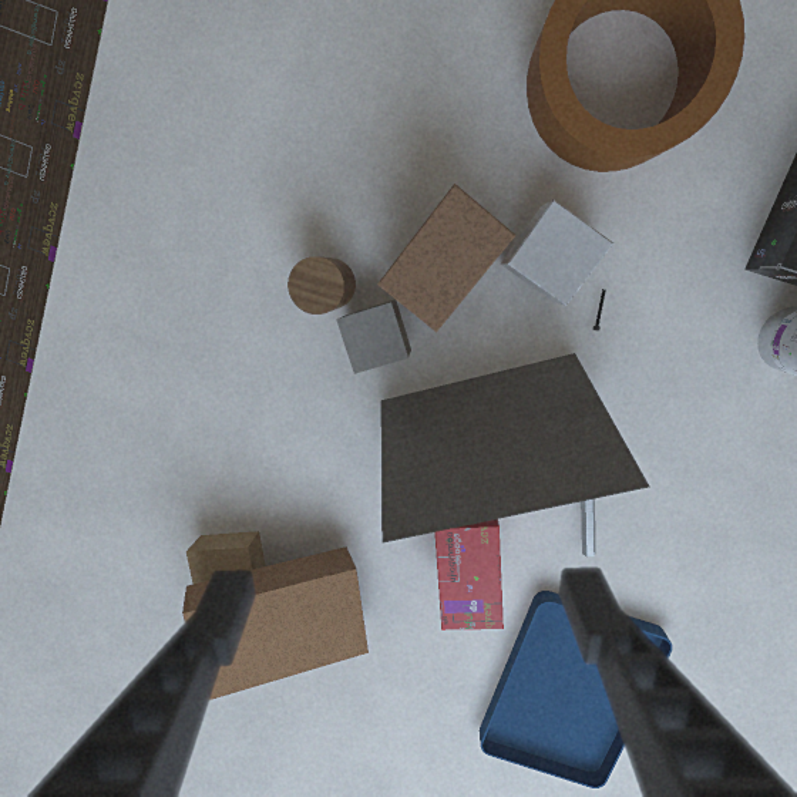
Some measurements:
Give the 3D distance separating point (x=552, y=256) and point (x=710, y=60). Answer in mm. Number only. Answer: 125
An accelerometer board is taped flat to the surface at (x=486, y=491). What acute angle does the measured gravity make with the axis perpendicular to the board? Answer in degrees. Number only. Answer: 67
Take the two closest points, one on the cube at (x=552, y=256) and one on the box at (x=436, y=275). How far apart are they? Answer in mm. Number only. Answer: 9
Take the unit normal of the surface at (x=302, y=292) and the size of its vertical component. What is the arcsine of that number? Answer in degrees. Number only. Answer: 90
